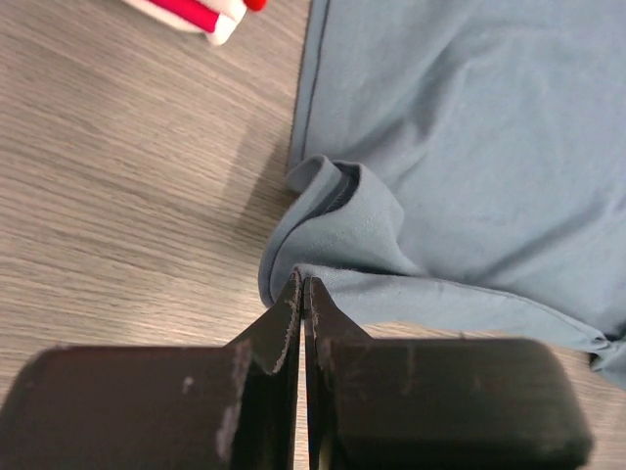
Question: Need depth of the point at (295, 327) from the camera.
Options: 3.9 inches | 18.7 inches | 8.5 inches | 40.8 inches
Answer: 3.9 inches

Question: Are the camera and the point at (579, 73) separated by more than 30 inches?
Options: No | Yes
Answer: No

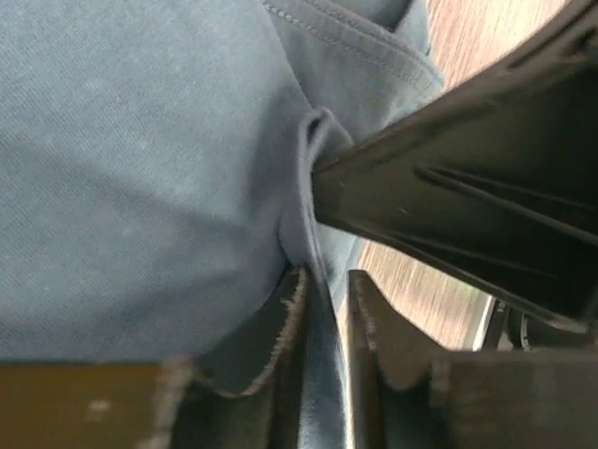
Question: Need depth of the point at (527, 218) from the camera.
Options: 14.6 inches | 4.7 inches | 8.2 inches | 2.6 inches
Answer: 4.7 inches

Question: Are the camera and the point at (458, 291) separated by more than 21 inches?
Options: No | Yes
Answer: No

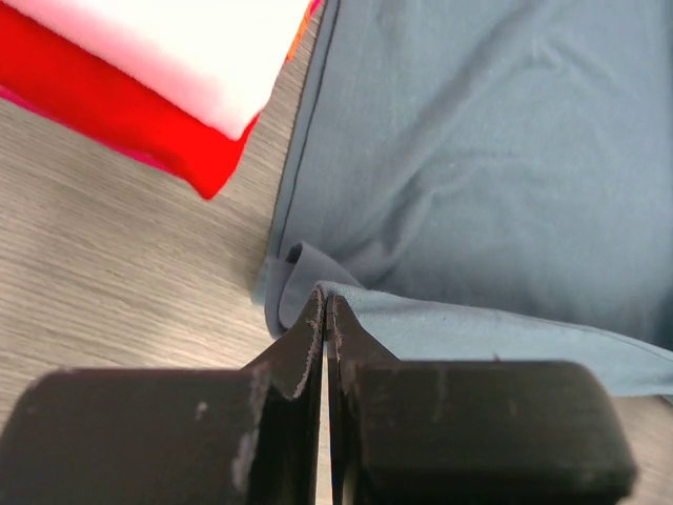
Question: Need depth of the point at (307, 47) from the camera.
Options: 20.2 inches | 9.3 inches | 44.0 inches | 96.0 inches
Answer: 9.3 inches

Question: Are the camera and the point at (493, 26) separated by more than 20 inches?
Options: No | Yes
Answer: No

